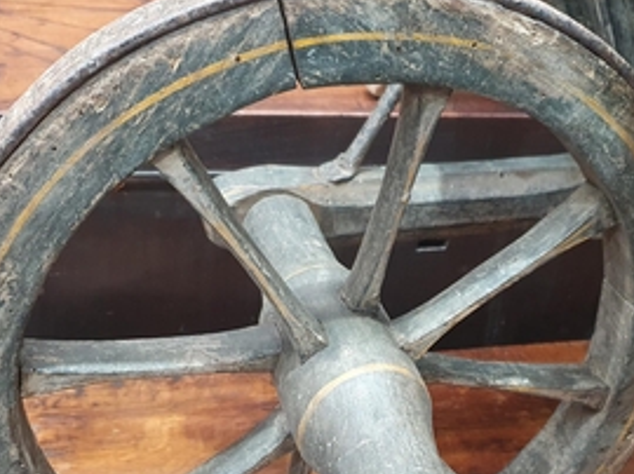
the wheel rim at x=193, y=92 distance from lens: 85cm
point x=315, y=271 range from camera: 99cm
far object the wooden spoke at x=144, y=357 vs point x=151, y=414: point x=151, y=414
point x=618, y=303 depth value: 101cm
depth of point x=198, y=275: 137cm
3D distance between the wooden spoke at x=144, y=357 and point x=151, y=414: 36cm
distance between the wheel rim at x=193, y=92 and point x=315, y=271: 17cm
